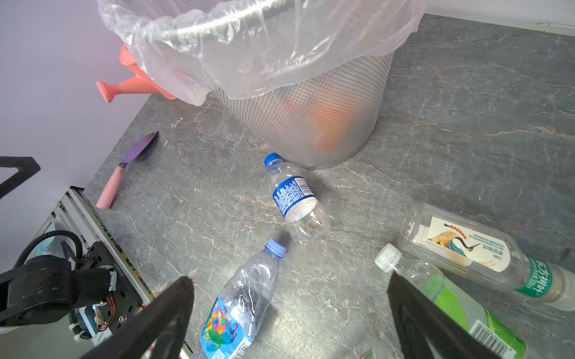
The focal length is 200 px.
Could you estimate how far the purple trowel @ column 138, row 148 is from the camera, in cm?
roughly 48.8 cm
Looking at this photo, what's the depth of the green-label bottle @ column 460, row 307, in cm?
roughly 20.9 cm
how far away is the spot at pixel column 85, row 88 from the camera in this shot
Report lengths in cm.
roughly 48.4 cm
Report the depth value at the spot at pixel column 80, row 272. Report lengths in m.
roughly 0.369 m
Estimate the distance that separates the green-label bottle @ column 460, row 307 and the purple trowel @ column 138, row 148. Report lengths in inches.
roughly 25.2 in
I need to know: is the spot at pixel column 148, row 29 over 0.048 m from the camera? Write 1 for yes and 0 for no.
1
